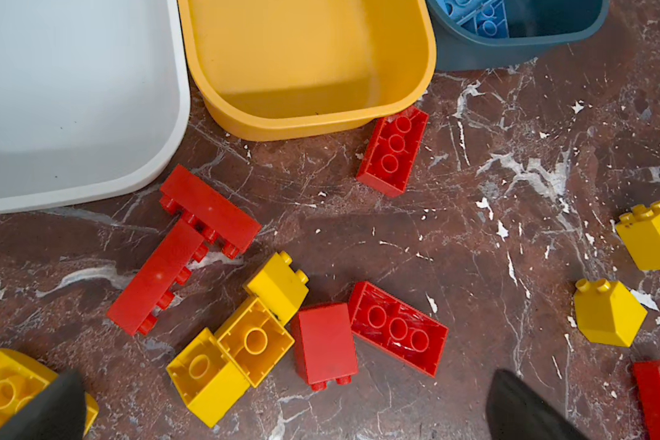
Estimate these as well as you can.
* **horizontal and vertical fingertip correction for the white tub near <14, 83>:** 18 cm left, 1 cm up.
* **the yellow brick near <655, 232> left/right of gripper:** Right.
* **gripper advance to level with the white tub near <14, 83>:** 21 cm.
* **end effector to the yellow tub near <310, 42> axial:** 27 cm.
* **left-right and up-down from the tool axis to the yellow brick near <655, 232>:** 29 cm right, 10 cm down.
